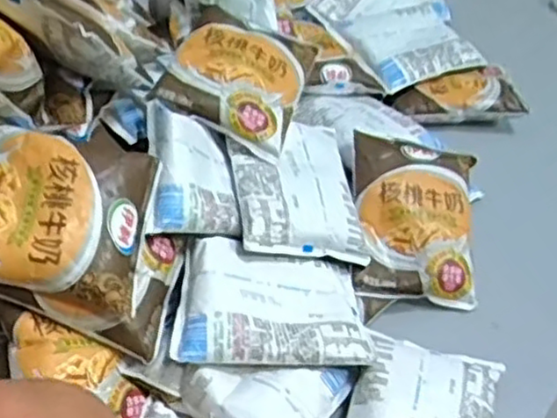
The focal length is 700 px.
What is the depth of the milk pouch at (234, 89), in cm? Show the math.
Opposite edges: (174, 50), (295, 111)
Physical span ≈ 9.7 cm
Span in pixels = √((295 - 174)² + (111 - 50)²) = 136 px
Distance = focal length · physical span / span in pixels = 700 · 9.7 / 136 = 49.9 cm
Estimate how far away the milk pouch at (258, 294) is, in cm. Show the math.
Opposite edges: (170, 338), (370, 343)
Physical span ≈ 12.8 cm
Span in pixels = √((370 - 170)² + (343 - 338)²) = 200 px
Distance = focal length · physical span / span in pixels = 700 · 12.8 / 200 = 44.8 cm
